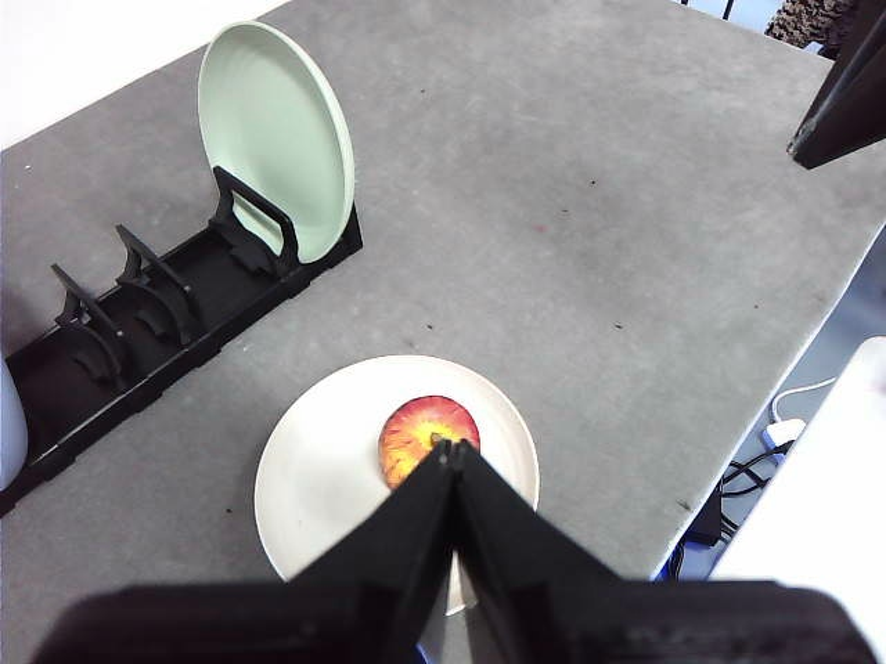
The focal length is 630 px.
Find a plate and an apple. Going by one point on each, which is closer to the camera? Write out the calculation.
Plate: pixel (272, 118), depth ≈ 55.7 cm
Apple: pixel (425, 421), depth ≈ 47.5 cm
Depths: 47.5 < 55.7
Answer: apple
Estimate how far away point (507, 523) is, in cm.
9.2
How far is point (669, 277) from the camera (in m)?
0.582
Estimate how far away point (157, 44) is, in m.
0.782
